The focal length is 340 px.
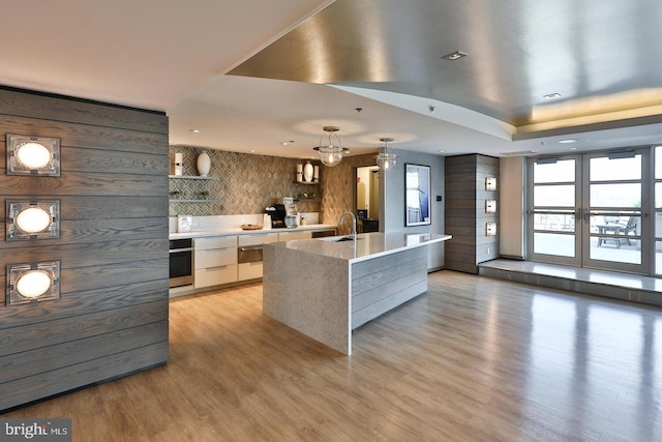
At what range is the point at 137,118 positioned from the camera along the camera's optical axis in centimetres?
274

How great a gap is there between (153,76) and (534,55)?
8.99 feet

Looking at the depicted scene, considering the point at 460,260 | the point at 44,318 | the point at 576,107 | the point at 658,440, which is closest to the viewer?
the point at 658,440

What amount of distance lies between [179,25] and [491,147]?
538 cm

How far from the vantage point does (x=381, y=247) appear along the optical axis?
12.3 ft

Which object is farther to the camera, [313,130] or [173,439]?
[313,130]

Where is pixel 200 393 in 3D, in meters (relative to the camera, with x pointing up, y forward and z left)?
(-1.28, 2.50, 0.97)

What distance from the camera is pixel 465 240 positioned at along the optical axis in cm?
663

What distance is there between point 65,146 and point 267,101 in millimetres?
1555

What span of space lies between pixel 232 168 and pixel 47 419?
4.48 m

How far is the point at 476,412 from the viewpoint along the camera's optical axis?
2273mm

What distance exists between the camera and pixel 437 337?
11.6 ft

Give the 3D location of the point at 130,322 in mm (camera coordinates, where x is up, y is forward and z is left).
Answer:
(-826, 2754, 1631)

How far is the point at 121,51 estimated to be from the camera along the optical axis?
172cm

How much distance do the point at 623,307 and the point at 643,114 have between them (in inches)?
97.9

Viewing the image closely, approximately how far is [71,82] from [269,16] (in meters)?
1.63

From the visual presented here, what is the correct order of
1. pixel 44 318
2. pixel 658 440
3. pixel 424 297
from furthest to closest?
pixel 424 297, pixel 44 318, pixel 658 440

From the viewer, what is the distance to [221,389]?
255 cm

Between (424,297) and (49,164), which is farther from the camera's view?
(424,297)

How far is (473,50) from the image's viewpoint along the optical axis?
8.11 feet

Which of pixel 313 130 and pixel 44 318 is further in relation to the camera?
pixel 313 130

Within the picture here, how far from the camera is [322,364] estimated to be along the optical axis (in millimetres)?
2945

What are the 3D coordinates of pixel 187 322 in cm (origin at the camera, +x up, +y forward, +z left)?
(-119, 396, 168)
